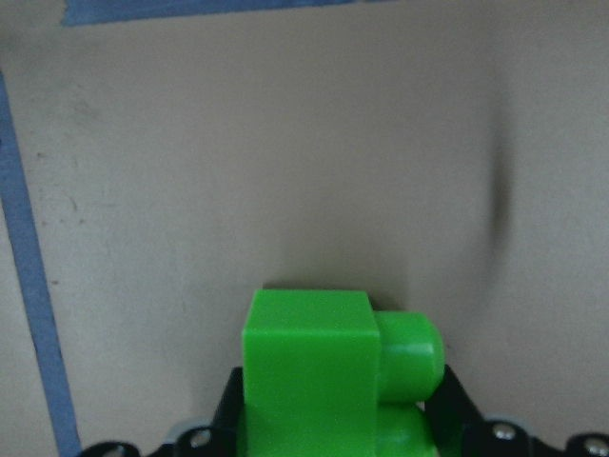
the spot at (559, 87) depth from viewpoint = 13.2 cm
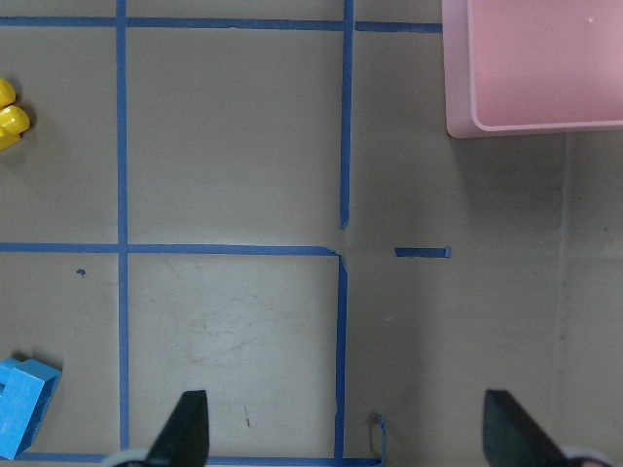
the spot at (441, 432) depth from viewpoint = 50.8 cm
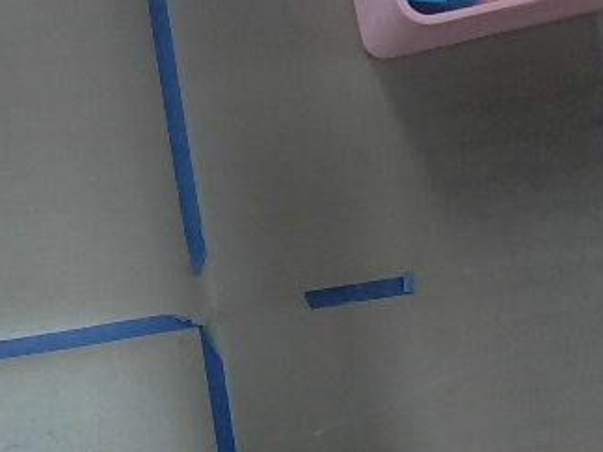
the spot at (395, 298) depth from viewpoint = 48.9 cm
